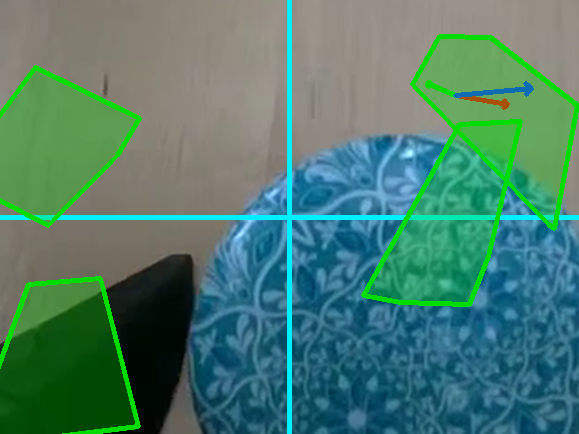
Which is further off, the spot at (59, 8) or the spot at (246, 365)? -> spot at (59, 8)
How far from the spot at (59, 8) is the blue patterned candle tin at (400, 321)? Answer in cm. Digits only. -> 9.3
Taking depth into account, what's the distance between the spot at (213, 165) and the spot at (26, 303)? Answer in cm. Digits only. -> 4.5
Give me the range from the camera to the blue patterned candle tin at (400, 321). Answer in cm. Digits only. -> 7.9
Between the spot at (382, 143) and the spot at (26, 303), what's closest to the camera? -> spot at (382, 143)
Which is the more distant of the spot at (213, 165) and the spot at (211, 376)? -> spot at (213, 165)
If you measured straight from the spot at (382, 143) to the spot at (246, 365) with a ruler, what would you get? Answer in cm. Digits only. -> 3.6
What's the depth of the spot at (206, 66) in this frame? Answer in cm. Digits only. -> 12.1
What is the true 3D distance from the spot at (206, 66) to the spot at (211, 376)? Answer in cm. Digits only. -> 6.5
